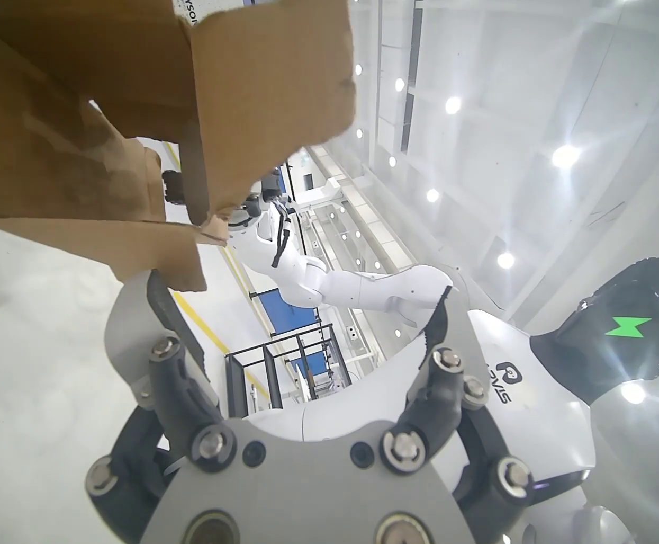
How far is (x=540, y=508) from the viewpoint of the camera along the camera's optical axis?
32.8 cm

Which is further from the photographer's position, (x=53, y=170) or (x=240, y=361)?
(x=240, y=361)

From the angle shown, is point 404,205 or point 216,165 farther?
point 404,205

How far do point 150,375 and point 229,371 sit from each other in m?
2.588

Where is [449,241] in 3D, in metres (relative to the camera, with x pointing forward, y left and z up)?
(4.985, -2.299, 0.587)

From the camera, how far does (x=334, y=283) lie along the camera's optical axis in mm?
559

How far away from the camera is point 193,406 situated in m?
0.065

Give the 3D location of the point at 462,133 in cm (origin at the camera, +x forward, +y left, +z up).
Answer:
(407.5, -211.3, 219.5)

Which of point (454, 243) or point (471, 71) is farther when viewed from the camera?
point (454, 243)

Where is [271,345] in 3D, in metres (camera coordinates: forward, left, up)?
(2.974, 0.696, -0.880)

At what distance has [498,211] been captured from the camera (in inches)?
157.91

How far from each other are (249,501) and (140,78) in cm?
14.0

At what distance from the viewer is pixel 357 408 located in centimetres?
43.8

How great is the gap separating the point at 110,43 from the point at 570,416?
1.866ft

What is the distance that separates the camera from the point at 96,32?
65 mm

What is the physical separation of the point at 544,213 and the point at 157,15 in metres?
4.580

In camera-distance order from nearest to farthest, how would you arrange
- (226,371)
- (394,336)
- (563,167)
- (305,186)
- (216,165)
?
(216,165)
(226,371)
(563,167)
(394,336)
(305,186)

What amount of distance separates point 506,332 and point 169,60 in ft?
1.755

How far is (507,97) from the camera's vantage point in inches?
132.28

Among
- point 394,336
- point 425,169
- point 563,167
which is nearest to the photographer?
point 563,167

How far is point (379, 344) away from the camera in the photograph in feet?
17.949

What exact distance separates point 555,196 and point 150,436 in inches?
177.97

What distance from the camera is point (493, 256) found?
432.3 centimetres
